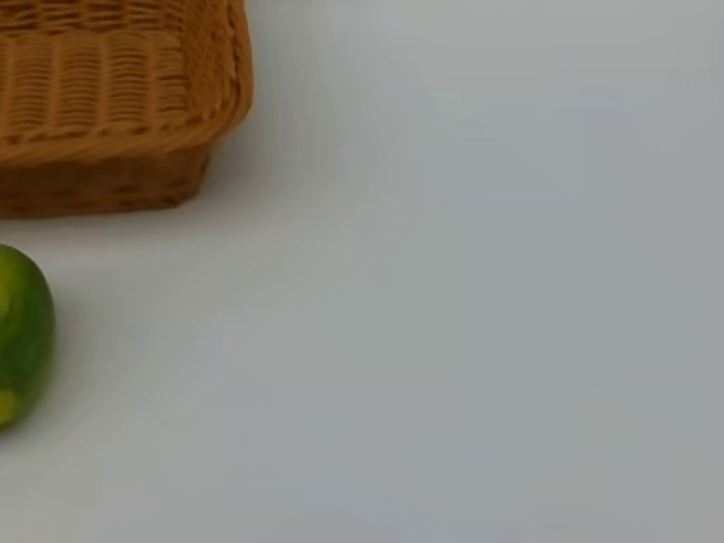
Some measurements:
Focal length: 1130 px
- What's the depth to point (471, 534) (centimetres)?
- 42.4 cm from the camera.
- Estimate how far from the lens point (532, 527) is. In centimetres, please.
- It's roughly 42.7 cm from the lens.
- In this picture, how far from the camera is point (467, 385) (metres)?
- Close to 0.472 m.
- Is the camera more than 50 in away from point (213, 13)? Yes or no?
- no
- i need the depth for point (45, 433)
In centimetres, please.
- Roughly 45.0 cm from the viewpoint.
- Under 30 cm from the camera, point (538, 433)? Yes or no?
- no
